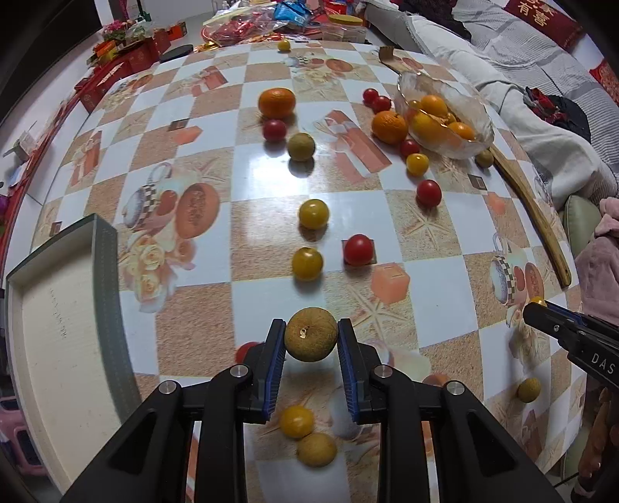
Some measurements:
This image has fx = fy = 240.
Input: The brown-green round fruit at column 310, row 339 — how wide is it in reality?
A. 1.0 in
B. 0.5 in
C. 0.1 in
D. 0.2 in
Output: A
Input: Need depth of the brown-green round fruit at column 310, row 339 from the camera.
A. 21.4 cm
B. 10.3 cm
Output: B
